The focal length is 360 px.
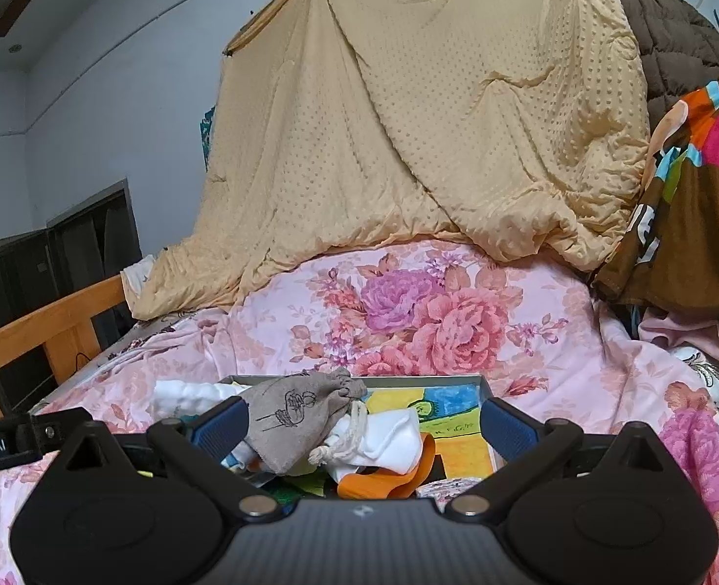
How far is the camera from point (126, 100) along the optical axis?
3.925 ft

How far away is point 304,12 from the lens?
86.8cm

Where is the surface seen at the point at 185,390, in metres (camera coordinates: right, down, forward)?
(-0.149, 0.081, 0.276)

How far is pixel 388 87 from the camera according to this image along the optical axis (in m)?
0.783

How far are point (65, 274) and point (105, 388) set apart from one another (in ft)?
6.276

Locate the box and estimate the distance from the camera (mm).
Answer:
(487, 388), 379 mm

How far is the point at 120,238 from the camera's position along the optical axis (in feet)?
4.708

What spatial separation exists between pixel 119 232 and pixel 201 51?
2.955ft

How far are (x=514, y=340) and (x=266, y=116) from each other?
91.0cm

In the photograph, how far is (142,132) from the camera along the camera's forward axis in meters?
1.221

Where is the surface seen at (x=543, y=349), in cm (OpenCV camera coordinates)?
(25.5, 7.6, 45.4)

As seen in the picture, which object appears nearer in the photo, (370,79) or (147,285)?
(147,285)

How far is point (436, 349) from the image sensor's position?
502 millimetres

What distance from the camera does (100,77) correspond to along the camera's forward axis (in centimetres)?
119.4

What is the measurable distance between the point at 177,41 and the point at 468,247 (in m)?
1.398

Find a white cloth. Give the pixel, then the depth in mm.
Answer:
(390,437), 261 mm

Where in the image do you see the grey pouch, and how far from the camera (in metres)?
[302,413], 0.264 metres

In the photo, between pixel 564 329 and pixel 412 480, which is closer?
pixel 412 480

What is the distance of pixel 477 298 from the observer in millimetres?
527

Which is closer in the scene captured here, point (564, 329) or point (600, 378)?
point (600, 378)
